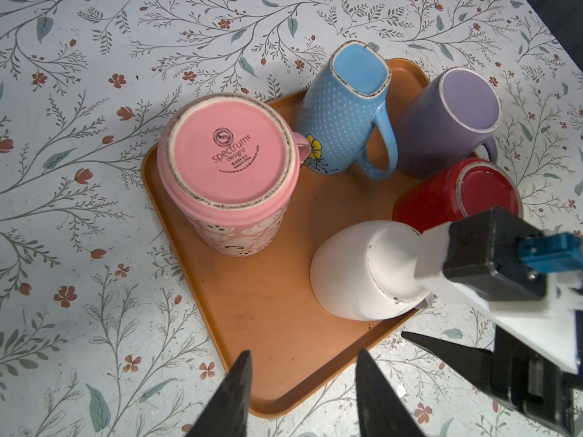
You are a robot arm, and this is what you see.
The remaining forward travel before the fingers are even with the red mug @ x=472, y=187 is 15 centimetres.
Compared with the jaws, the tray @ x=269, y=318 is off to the left.
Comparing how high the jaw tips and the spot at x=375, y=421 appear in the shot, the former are higher.
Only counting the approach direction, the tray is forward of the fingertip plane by 12 centimetres.
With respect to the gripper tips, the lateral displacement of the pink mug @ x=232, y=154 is 4 centimetres left.
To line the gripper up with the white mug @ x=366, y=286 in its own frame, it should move 5 centimetres right and 3 centimetres down.
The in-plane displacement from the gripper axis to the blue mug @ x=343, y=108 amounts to 4 centimetres right and 7 centimetres up.
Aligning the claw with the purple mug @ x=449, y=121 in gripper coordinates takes 14 centimetres right and 6 centimetres up.
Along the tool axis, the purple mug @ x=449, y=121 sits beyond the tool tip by 19 centimetres.
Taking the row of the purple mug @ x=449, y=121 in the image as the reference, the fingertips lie below it.
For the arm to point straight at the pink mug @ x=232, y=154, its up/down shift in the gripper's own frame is 5 centimetres up.
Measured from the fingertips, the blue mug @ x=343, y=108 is 19 centimetres away.
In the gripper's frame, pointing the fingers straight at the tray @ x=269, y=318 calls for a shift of 3 centimetres left and 10 centimetres down.
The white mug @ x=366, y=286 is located 9 centimetres from the end effector's fingertips.
